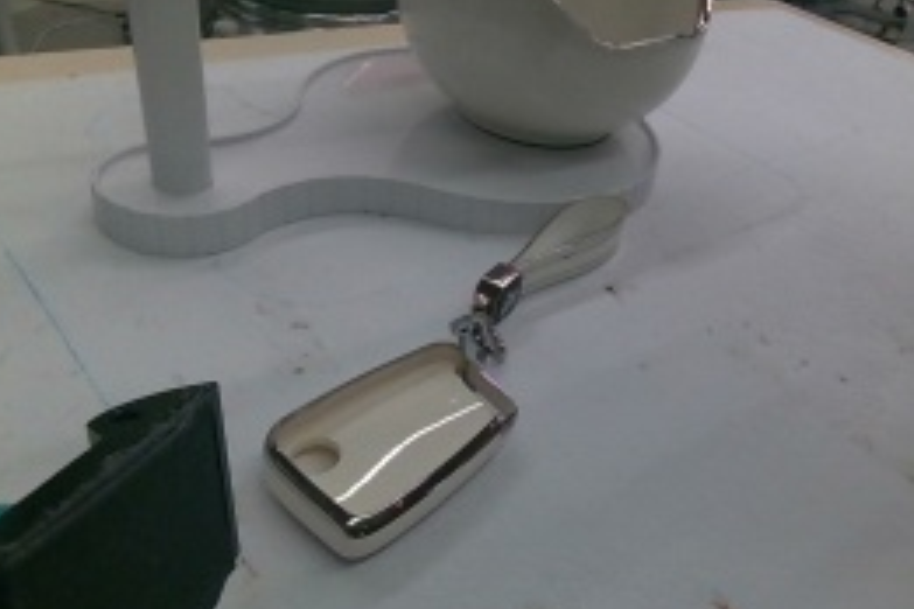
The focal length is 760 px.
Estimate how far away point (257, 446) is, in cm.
20.4
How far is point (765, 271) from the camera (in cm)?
31.9
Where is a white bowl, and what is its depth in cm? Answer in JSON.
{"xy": [558, 36], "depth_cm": 28.5}
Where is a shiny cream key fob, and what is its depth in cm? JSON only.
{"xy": [390, 439], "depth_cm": 19.9}
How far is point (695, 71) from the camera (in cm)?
51.0
